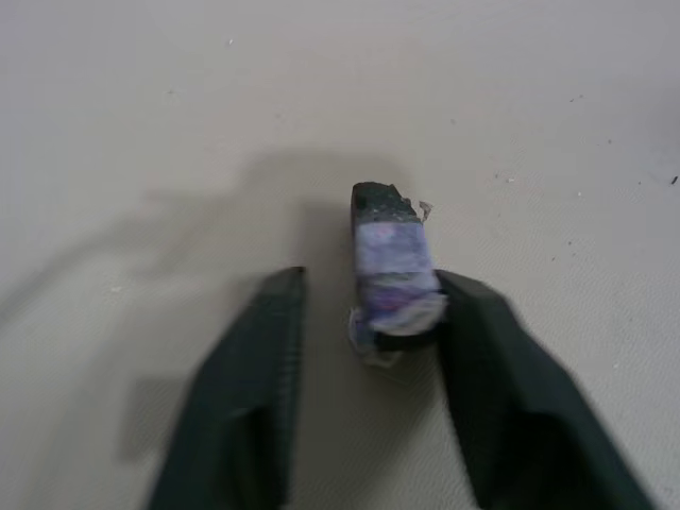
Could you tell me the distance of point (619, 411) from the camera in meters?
0.095

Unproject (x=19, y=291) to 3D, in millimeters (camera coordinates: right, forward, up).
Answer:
(-79, 102, -9)

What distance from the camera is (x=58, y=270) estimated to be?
4.13 inches

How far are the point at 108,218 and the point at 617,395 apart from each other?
13.7cm

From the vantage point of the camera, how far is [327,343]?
0.312 feet

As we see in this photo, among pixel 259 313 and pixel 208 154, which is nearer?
pixel 259 313

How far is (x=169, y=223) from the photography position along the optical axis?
0.113 meters

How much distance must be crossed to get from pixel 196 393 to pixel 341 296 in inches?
1.72

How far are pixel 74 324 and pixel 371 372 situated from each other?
71 millimetres

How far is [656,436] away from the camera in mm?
93

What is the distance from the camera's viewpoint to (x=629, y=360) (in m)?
0.101

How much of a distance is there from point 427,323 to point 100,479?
0.073m

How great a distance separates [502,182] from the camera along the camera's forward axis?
0.406ft

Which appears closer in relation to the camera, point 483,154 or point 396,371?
point 396,371

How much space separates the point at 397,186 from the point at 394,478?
2.95 inches

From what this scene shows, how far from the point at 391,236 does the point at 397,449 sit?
4.7 centimetres

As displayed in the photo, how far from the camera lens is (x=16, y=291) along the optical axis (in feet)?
0.333

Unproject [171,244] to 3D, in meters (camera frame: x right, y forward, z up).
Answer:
(-0.045, 0.110, 0.003)

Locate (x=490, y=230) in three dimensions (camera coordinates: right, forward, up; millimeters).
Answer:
(42, 115, 7)

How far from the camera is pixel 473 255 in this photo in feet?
0.360
